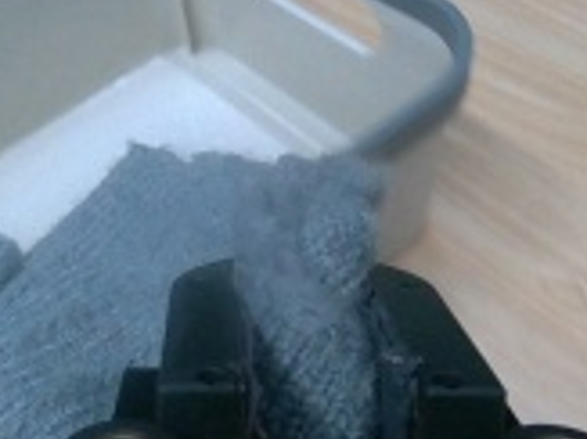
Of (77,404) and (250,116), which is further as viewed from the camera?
(250,116)

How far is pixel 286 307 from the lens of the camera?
0.094 meters

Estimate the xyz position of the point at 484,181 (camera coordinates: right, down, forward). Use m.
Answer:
(0.080, -0.015, 0.346)

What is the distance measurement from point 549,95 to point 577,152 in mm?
37

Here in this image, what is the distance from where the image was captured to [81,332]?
4.34 inches

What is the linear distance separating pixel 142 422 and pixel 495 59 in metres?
0.355

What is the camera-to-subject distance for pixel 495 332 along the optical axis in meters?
0.296

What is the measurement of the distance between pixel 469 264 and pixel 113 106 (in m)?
0.189

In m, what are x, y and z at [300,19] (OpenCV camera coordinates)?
(0.002, -0.084, 0.341)

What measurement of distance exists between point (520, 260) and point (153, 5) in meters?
0.212

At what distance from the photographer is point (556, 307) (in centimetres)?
30.3

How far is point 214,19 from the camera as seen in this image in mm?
392

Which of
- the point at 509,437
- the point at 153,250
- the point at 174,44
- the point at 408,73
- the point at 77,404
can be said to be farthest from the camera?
the point at 174,44

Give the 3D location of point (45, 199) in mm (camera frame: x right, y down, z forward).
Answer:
(-114, -9, 351)

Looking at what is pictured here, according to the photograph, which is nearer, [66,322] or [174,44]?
[66,322]

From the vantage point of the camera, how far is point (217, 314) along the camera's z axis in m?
0.088

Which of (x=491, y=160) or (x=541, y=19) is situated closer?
(x=491, y=160)

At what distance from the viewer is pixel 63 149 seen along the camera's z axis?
0.371 meters

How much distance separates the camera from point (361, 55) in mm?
322

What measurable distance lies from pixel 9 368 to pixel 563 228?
0.265 m

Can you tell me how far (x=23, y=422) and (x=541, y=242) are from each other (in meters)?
0.260

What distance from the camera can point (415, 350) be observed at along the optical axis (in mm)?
83

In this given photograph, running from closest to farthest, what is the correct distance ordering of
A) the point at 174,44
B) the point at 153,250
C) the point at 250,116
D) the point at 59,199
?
the point at 153,250, the point at 59,199, the point at 250,116, the point at 174,44
